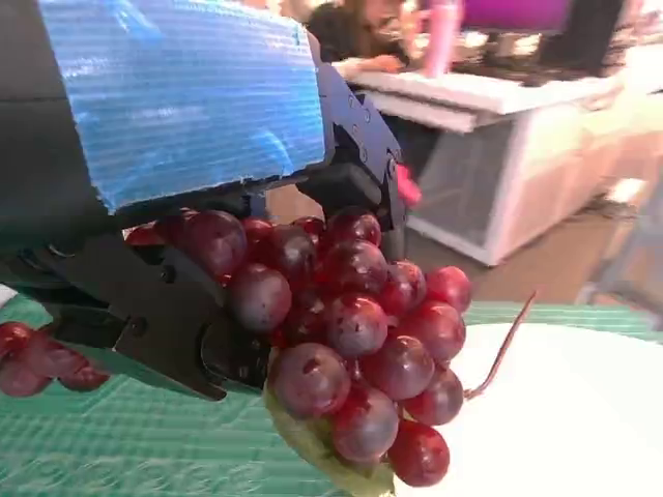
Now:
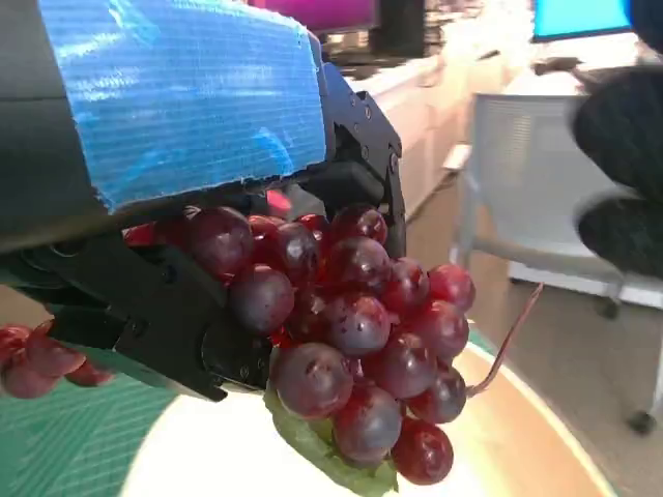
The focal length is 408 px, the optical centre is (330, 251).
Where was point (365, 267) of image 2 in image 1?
moved
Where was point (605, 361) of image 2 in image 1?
out of view
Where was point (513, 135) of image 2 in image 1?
out of view
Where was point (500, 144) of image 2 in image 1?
out of view
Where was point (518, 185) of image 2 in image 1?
out of view
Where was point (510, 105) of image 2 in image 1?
out of view
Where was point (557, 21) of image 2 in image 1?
out of view
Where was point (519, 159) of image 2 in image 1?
out of view
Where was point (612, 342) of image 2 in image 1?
out of view
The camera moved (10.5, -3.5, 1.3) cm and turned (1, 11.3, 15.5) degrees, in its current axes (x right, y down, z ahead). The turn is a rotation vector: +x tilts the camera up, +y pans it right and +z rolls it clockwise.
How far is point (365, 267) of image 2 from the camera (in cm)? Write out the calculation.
Match in image 1: it moved, so can't triangulate
Estimated depth ≈ 10.5 cm
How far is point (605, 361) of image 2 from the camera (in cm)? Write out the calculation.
Match in image 1: out of view, so can't triangulate
Estimated depth ≈ 132.8 cm
